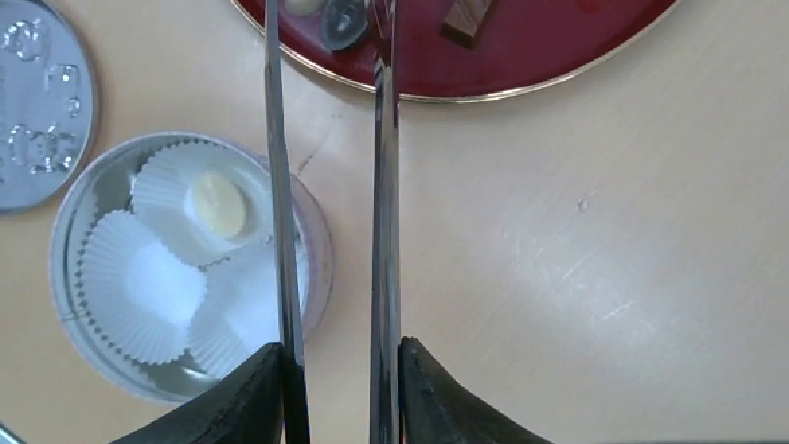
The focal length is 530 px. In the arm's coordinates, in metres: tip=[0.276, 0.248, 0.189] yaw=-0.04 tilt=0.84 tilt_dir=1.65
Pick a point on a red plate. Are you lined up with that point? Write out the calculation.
Red plate: pixel (566, 11)
Where the gripper would land if lowered vertically: (388, 304)
Error right in the image ≈ 0.096 m
Error up in the image ≈ 0.153 m
Image right, in the arm's axes = (cos(yaw), sin(yaw)) = (cos(-0.04), sin(-0.04)) = (0.999, -0.040)
Image up, in the arm's axes = (-sin(yaw), cos(yaw)) = (0.040, 0.999)
Move = error right × image right + error up × image up = 0.096 × (0.999, -0.040) + 0.153 × (0.040, 0.999) = (0.102, 0.149) m
Target = tip + move = (0.276, 0.248) + (0.102, 0.149) = (0.378, 0.397) m
Length of the move = √(0.102² + 0.149²) = 0.181 m
Lined up (within 0.02 m)? 0.181 ≥ 0.02, so no
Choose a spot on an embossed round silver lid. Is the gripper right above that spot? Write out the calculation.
Embossed round silver lid: pixel (11, 74)
Where the gripper would land if lowered vertically: (388, 304)
Error right in the image ≈ -0.226 m
Error up in the image ≈ 0.139 m
Image right, in the arm's axes = (cos(yaw), sin(yaw)) = (cos(-0.04), sin(-0.04)) = (0.999, -0.040)
Image up, in the arm's axes = (-sin(yaw), cos(yaw)) = (0.040, 0.999)
Move = error right × image right + error up × image up = -0.226 × (0.999, -0.040) + 0.139 × (0.040, 0.999) = (-0.220, 0.148) m
Target = tip + move = (0.276, 0.248) + (-0.220, 0.148) = (0.056, 0.396) m
Length of the move = √((-0.220)² + 0.148²) = 0.265 m
Lined up (within 0.02 m)? 0.265 ≥ 0.02, so no
